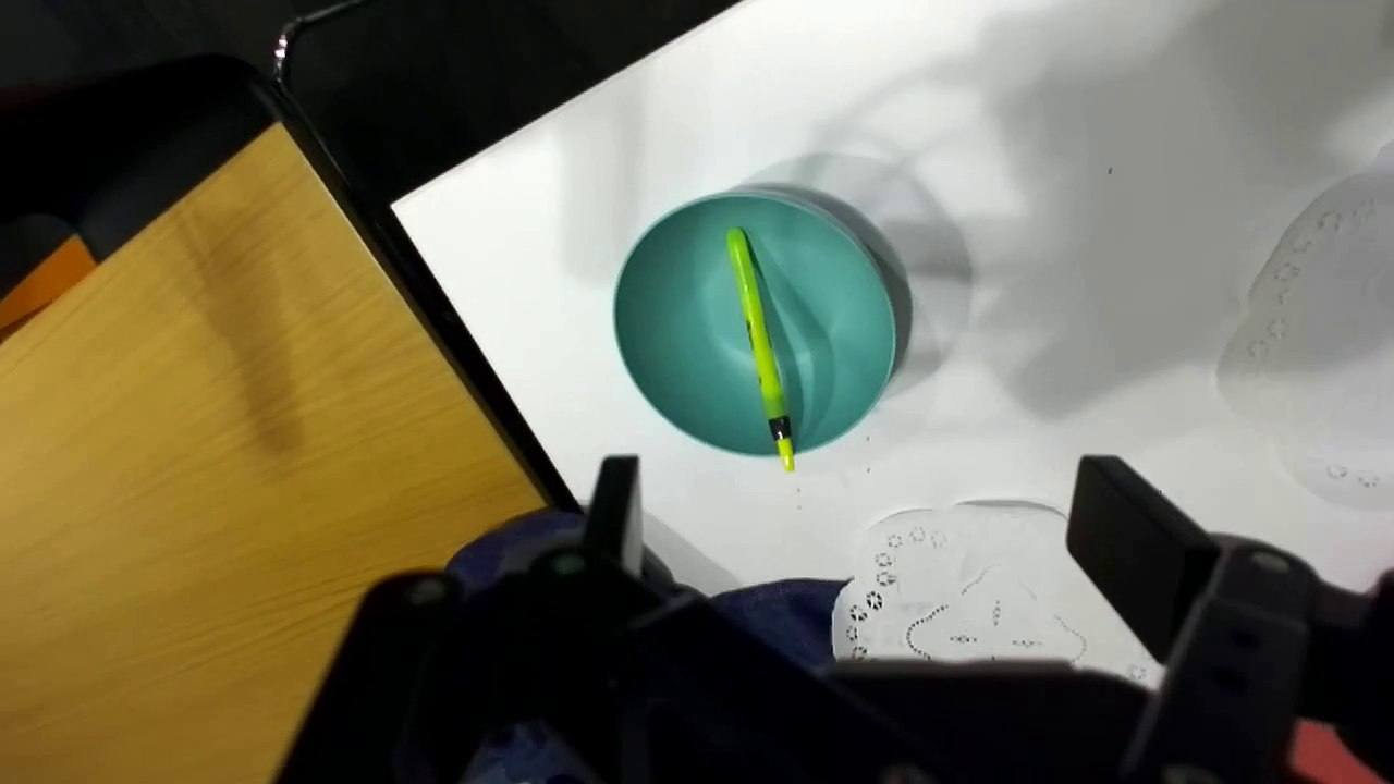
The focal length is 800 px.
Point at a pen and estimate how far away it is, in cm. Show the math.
Pixel: (759, 333)
Endpoints: (733, 228), (790, 470)
Size in the image = √((790 − 733)² + (470 − 228)²) = 249 px
True size ≈ 15.8 cm
Depth = focal length × true size / size in the image = 800 × 15.8 / 249 = 50.8 cm
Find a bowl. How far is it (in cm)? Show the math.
Pixel: (671, 327)
Endpoints: (617, 339), (909, 303)
Size in the image = √((909 − 617)² + (339 − 303)²) = 294 px
True size ≈ 18.8 cm
Depth = focal length × true size / size in the image = 800 × 18.8 / 294 = 51.2 cm
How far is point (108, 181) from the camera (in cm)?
98.3
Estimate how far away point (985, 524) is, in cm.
56.2
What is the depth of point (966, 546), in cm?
57.3
